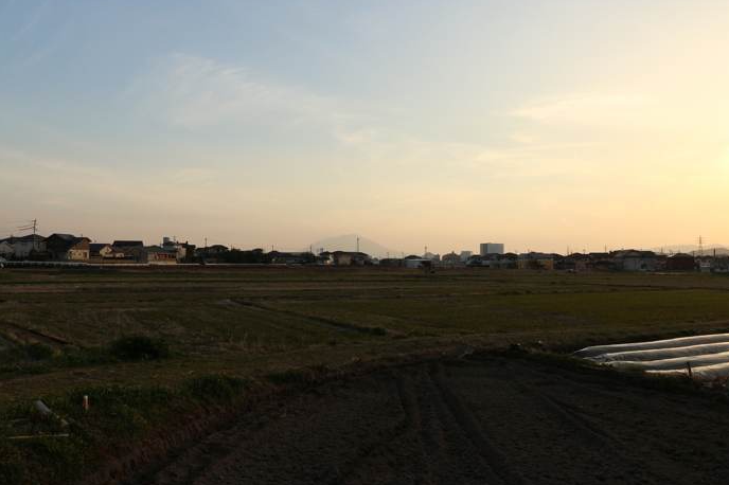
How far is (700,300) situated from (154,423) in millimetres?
39850

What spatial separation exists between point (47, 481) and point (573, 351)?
16.1 metres

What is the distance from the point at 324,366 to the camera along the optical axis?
517 inches

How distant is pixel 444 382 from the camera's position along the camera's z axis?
12.9m

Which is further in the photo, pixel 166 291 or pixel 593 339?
pixel 166 291

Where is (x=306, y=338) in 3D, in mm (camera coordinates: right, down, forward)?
(-2134, 3476, 19922)

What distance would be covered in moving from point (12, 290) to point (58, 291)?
360cm

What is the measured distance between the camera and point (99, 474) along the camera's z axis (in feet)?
21.2

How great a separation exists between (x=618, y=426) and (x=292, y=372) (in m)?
6.23

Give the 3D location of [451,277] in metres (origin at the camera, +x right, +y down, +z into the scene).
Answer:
(11.57, 4.87, 77.16)

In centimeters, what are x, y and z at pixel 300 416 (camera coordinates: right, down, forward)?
(-113, 302, 957)

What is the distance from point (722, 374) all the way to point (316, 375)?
9977 millimetres

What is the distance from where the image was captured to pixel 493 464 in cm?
764

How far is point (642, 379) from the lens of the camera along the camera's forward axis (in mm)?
13139

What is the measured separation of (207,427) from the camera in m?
8.63

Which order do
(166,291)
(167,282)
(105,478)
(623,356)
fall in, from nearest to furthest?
(105,478) → (623,356) → (166,291) → (167,282)

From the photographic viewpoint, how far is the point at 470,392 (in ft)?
39.5

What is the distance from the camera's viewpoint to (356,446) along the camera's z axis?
8139 millimetres

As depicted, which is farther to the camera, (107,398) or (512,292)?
(512,292)

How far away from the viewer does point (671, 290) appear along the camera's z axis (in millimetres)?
51293

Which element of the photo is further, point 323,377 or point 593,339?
point 593,339

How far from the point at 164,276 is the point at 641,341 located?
5269 centimetres

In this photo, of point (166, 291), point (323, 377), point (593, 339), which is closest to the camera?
point (323, 377)
